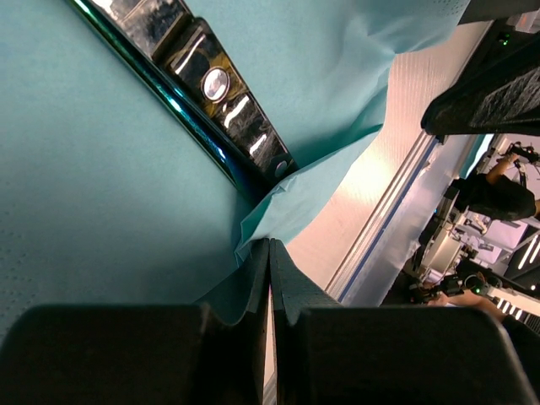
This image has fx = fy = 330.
| camera depth of pixel <132, 152> (centimetres) | 7.8 |
| range to pixel <275, 223> (centimetres) | 13.9 |
| range to the shiny utensil handle at <207, 84> (centimetres) | 6.8 |
| the napkin at <93, 186> camera range (centimetres) | 7.5 |
